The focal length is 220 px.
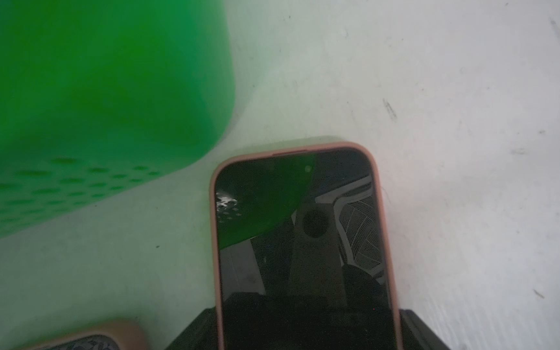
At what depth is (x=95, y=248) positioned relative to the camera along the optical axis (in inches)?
3.97

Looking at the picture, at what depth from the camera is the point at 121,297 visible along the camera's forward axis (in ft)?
0.321

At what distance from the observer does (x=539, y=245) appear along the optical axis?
0.312ft

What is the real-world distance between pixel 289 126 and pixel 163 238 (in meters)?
0.076

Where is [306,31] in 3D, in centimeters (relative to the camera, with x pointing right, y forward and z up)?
(1.4, 11.5, 7.0)

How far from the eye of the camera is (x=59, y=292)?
9.9 centimetres

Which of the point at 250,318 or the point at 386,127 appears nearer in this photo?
the point at 250,318

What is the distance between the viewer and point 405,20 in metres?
0.116

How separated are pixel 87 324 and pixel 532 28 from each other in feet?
0.837

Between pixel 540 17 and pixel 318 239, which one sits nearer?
pixel 318 239

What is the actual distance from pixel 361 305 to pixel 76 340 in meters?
0.116

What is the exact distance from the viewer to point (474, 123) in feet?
0.345

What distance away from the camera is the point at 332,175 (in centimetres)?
9.3

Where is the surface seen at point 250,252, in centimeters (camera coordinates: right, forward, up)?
(-1.2, 8.9, -3.0)

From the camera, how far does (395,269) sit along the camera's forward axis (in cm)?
9.5

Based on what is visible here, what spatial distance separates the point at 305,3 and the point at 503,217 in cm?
13.9

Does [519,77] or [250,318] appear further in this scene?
[519,77]

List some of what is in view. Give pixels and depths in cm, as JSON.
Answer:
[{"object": "pink-cased phone", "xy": [300, 253], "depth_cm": 8.8}]
